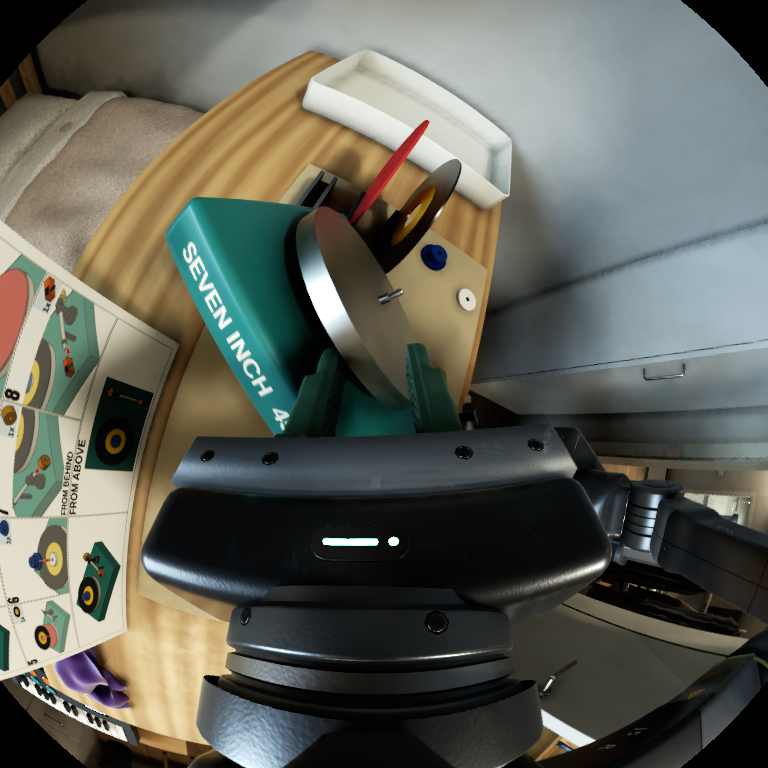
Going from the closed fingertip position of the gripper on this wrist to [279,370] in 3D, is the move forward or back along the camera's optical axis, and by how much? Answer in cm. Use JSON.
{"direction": "back", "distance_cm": 2.8}

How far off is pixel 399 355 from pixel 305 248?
98 millimetres

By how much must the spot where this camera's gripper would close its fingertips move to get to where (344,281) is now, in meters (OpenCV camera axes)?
(-0.017, -0.045, -0.006)

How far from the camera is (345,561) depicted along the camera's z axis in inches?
1.86

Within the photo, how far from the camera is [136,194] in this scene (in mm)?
244

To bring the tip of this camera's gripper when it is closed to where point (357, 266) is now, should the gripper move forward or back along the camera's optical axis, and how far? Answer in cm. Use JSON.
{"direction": "forward", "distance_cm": 3.4}

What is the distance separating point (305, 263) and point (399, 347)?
9.7 cm

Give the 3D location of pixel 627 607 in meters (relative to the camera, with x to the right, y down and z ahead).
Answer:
(1.497, 1.374, 0.957)

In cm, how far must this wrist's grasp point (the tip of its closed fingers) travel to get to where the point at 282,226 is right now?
11.2

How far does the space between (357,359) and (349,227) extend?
0.144m

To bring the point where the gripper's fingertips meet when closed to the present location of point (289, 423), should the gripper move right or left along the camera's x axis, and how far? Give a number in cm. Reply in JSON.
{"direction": "left", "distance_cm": 3.0}

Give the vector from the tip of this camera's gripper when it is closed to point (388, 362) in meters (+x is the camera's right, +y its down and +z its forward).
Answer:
(0.008, 0.000, 0.011)

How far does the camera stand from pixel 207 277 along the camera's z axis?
120 mm

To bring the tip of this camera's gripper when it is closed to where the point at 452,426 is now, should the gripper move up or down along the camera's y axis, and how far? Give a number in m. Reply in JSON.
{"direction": "down", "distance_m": 0.028}

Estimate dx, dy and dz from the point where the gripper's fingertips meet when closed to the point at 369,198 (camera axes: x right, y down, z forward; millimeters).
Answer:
(-11, -187, 108)

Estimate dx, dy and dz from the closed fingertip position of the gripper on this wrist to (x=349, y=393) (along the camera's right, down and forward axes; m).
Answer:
(-0.017, 0.019, 0.019)

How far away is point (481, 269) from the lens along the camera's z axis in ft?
1.569

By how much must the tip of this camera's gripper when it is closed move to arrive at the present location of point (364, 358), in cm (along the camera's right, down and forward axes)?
(-0.5, 0.0, -1.1)

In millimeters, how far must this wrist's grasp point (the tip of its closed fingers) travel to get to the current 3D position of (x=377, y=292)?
83

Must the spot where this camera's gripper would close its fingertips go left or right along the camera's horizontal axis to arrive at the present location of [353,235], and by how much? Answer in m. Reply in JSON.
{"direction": "left", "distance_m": 0.021}
